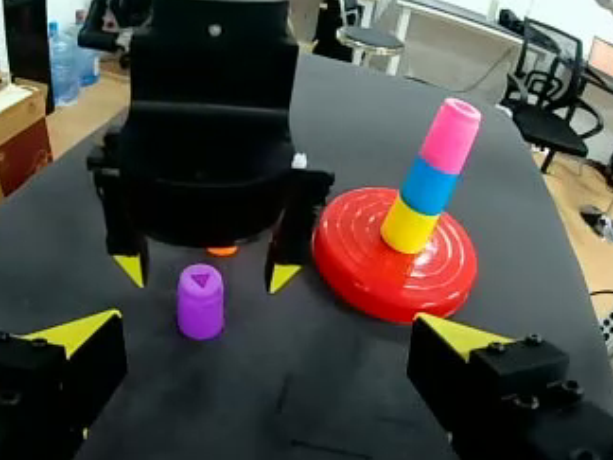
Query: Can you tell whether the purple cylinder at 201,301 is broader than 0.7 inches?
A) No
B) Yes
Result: B) Yes
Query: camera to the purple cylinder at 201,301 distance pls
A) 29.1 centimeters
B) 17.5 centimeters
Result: A) 29.1 centimeters
